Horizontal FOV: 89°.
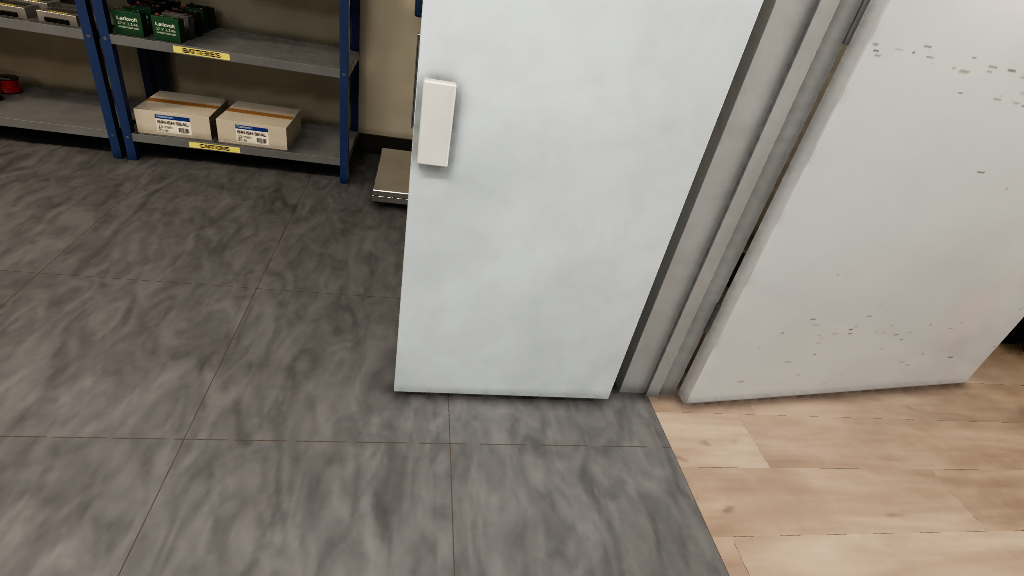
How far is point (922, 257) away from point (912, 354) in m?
0.45

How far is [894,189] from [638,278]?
65.0cm

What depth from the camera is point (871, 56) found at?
1.04 metres

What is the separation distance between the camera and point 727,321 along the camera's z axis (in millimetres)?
1394

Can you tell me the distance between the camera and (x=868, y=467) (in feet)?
4.90

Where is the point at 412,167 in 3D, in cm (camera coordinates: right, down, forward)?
(-20.0, -24.3, 105.5)

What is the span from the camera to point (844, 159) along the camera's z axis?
3.847 ft

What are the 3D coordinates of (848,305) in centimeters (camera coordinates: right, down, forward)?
(95.4, 5.0, 148.6)

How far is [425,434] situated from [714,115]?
38.86 inches

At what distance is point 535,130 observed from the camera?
41.06 inches

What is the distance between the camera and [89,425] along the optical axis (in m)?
1.17

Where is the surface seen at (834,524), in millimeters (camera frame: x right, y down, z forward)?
(804, 590, 1307)

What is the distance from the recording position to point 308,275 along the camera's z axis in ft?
5.83

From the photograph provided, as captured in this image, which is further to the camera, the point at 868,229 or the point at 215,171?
the point at 215,171

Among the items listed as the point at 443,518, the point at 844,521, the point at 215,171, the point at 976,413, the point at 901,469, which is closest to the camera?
the point at 443,518

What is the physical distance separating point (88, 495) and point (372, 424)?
566 millimetres

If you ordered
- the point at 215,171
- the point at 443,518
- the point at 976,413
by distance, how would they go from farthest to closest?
the point at 215,171 → the point at 976,413 → the point at 443,518

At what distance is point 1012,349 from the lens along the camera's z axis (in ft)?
7.32

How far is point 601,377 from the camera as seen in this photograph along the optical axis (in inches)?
57.71

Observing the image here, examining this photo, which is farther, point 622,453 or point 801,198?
point 622,453

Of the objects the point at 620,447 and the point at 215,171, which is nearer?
the point at 620,447

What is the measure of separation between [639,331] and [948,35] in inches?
35.99

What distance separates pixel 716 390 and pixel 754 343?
0.615 ft
